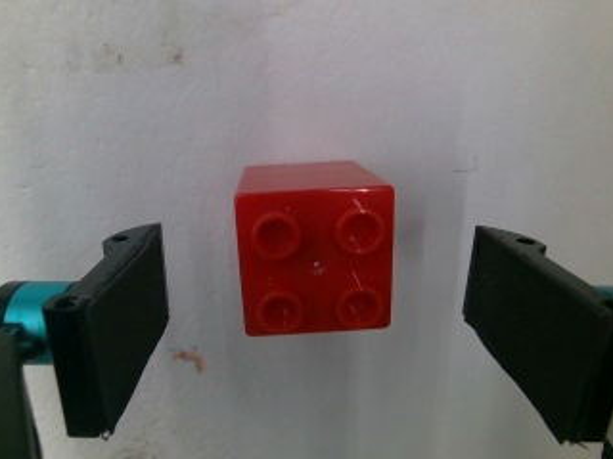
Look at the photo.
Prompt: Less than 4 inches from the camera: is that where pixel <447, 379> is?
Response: nope

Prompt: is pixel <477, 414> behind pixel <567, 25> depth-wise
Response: yep

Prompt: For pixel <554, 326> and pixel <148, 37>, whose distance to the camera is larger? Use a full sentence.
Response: From the camera's viewpoint, the farther of pixel <554, 326> and pixel <148, 37> is pixel <148, 37>.

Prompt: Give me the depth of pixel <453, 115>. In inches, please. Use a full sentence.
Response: The camera is separated from pixel <453, 115> by 4.6 inches.

